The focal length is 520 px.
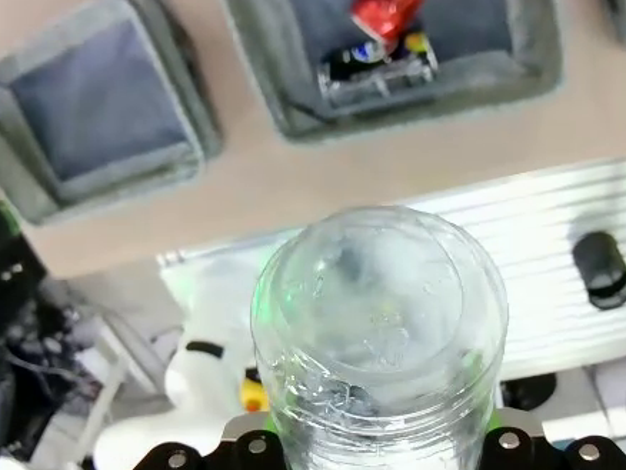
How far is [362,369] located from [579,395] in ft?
3.28

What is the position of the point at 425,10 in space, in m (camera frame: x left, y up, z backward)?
(-0.108, 0.221, -0.478)

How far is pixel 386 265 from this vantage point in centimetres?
11.1

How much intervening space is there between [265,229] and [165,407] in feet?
6.80

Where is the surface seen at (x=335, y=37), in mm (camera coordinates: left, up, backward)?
(-21, 199, -507)

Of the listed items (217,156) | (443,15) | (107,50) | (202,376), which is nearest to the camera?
(443,15)

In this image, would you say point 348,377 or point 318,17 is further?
point 318,17

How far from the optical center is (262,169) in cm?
61.4

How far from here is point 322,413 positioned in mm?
99

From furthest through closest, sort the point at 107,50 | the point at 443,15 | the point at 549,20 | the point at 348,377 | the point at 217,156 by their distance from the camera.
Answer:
the point at 217,156 > the point at 107,50 > the point at 443,15 > the point at 549,20 > the point at 348,377

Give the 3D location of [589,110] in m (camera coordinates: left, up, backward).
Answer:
(-0.300, 0.138, -0.509)

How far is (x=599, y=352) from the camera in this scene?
900 millimetres

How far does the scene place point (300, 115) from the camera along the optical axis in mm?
533

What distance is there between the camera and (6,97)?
583 millimetres

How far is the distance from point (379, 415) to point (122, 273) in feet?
6.66

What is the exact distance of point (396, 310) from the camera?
0.339 feet

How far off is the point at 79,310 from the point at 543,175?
6.622 feet

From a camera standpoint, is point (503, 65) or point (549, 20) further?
point (503, 65)

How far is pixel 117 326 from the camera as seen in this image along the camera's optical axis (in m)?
2.15

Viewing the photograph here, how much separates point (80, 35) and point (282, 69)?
241 mm

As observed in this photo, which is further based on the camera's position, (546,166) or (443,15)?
(546,166)

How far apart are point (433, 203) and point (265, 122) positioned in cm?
31.2

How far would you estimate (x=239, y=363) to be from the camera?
757 mm
